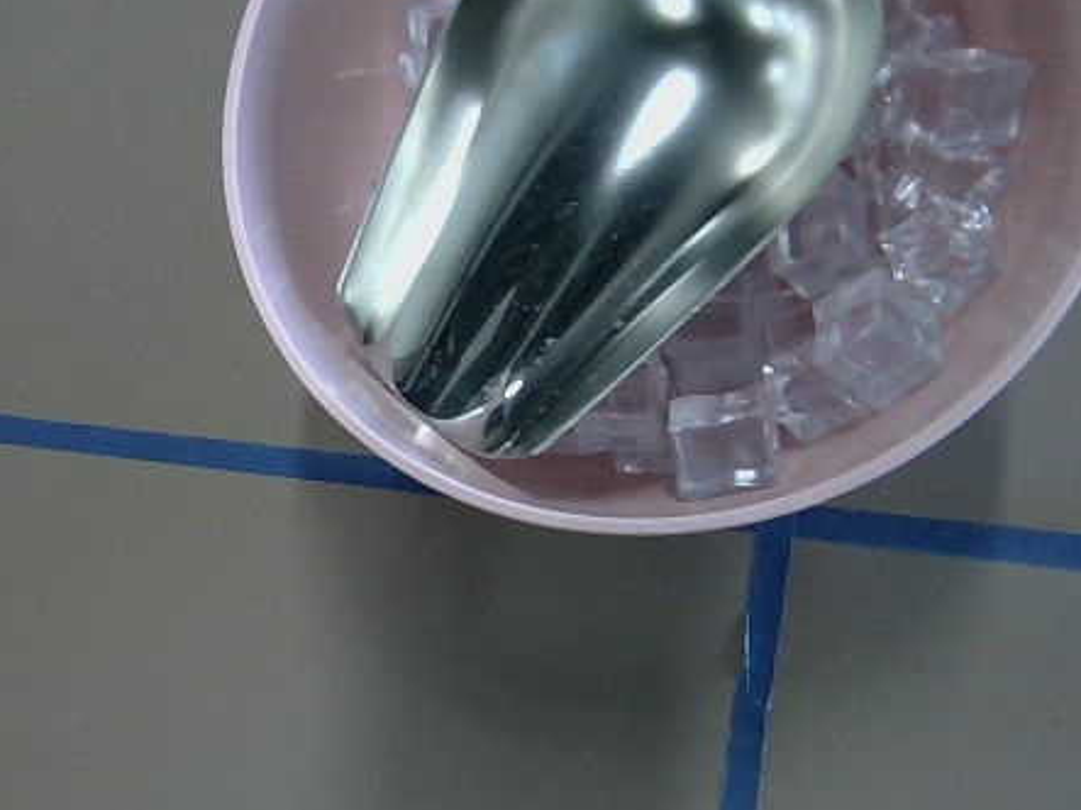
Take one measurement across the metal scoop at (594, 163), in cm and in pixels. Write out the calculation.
True size: about 9.1 cm
Opposite edges: (426, 80), (757, 245)
Size in the image = sqrt((757 - 426)^2 + (245 - 80)^2) = 370 px
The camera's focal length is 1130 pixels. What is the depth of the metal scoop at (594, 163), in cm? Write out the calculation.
Distance = focal length * true size / size in the image = 1130 * 9.1 / 370 = 27.8 cm
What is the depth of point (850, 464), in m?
0.25
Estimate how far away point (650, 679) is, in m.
0.33
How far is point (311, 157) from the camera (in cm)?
31.0
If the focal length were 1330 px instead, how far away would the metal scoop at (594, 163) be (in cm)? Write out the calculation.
Distance = focal length * true size / size in the image = 1330 * 9.1 / 370 = 32.7 cm
